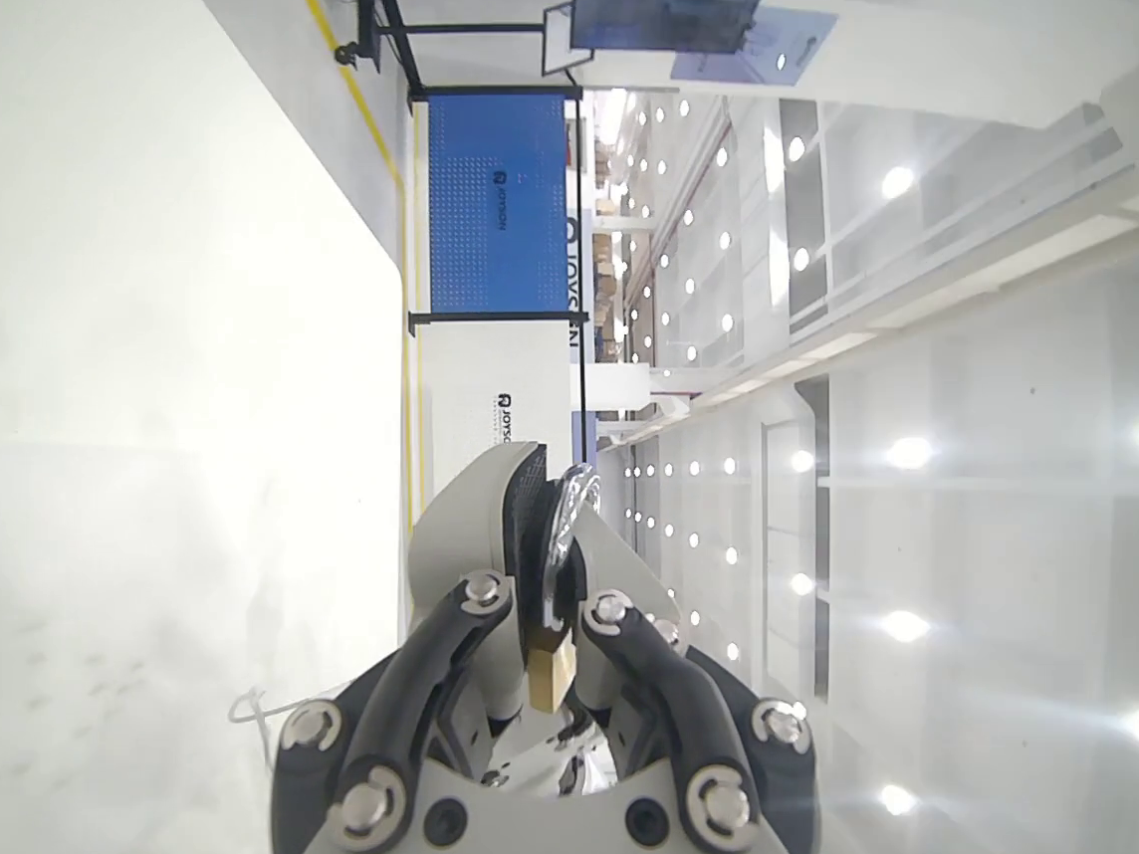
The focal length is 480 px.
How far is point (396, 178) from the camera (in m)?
2.640
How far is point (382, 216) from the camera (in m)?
2.425
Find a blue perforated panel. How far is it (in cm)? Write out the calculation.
Pixel: (496, 215)
Edge pixels: (494, 93), (497, 310)
Size in pixels = √((497 - 494)² + (310 - 93)²) = 217 px
Actual size ≈ 122.5 cm
Depth = focal length × actual size / size in pixels = 480 × 122.5 / 217 = 271.0 cm
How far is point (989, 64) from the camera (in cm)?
206.2
